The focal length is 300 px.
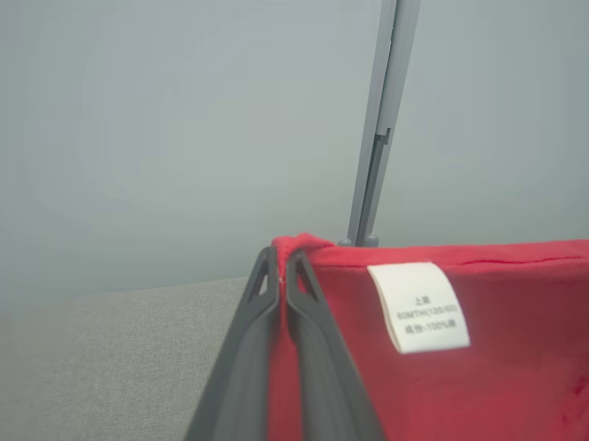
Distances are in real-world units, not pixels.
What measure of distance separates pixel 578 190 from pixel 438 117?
1.964 ft

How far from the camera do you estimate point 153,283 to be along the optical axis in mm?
635

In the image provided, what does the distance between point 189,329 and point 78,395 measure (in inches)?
4.36

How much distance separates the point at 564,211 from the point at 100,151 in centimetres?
124.2

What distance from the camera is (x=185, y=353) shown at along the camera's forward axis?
11.45 inches

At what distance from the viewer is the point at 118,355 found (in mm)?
287

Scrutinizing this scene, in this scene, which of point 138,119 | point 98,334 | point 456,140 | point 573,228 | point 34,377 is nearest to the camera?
point 34,377

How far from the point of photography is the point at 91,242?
1.842 ft

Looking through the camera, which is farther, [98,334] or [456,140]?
[456,140]

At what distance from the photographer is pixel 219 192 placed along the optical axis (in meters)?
0.599

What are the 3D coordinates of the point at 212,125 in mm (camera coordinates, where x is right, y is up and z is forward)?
(-147, 172, 543)

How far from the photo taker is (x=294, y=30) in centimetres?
52.0

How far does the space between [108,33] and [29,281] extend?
18.91 inches

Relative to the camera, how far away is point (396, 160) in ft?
2.275

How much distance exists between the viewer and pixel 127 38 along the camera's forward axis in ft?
1.484

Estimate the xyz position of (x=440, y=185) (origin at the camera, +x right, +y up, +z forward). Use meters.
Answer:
(0.364, 0.086, 0.756)

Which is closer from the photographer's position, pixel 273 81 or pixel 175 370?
pixel 175 370

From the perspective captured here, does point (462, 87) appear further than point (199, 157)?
Yes

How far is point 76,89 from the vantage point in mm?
458

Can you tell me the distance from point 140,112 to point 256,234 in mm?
319

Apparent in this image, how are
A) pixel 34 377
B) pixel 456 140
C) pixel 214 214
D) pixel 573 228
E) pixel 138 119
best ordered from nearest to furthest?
pixel 34 377 < pixel 138 119 < pixel 214 214 < pixel 456 140 < pixel 573 228

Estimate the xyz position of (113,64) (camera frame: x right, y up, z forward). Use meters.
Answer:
(-0.281, 0.243, 0.460)

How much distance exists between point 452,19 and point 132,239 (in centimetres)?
76.0
